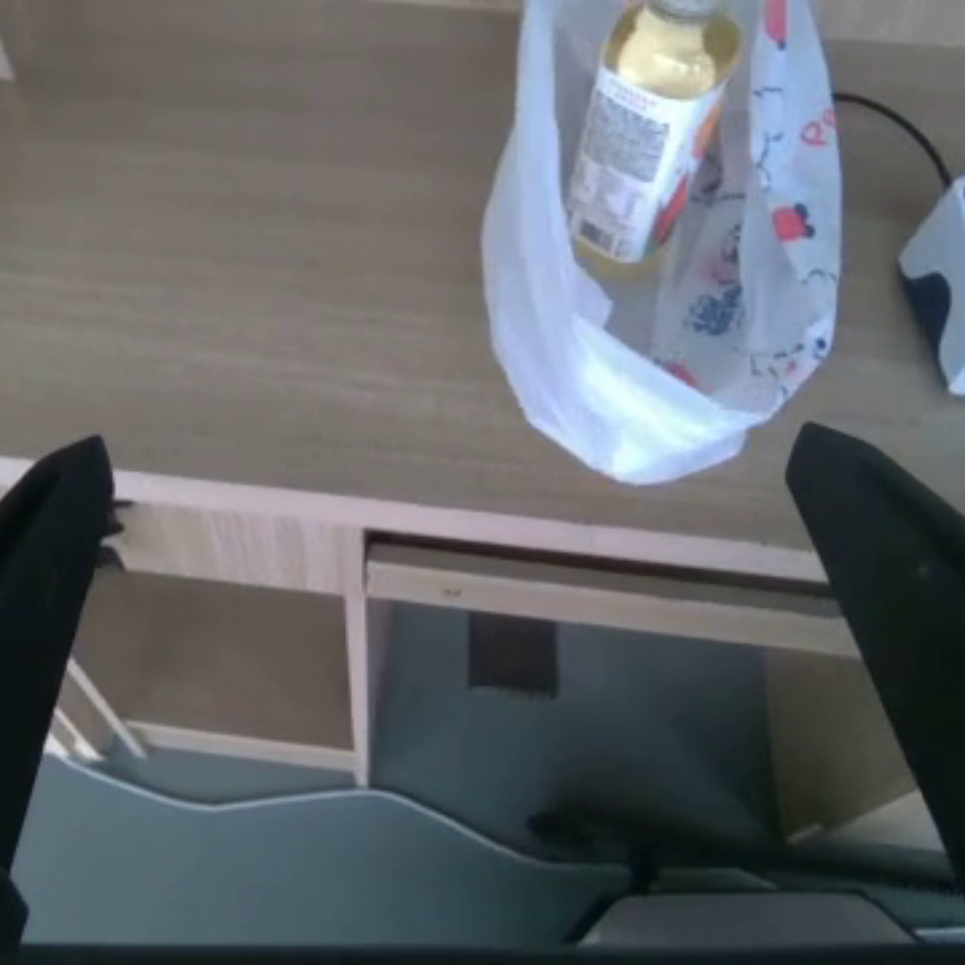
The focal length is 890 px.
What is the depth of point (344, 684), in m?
1.02
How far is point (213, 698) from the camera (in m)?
1.01
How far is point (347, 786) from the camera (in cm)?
108.9
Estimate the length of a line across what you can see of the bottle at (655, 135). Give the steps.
Actual span ≈ 6.5 cm
Opposite edges: (588, 115), (704, 150)
Apparent span = sqrt((704 - 588)^2 + (150 - 115)^2) = 121 px
